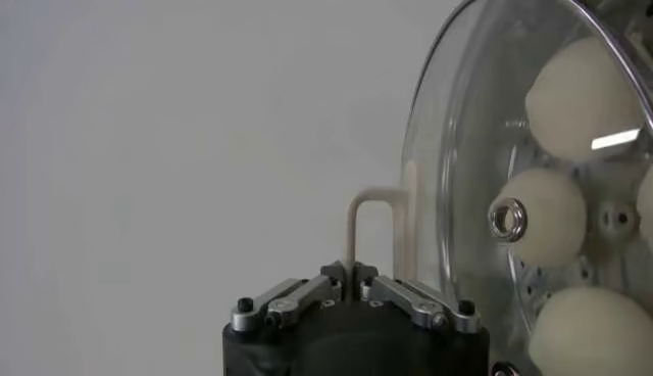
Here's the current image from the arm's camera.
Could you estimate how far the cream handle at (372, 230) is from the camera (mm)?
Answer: 464
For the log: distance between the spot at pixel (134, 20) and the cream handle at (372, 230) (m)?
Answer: 0.498
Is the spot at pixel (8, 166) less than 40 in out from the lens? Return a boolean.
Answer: True
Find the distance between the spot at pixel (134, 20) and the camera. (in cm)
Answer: 53.0
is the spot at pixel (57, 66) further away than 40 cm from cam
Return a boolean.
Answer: True
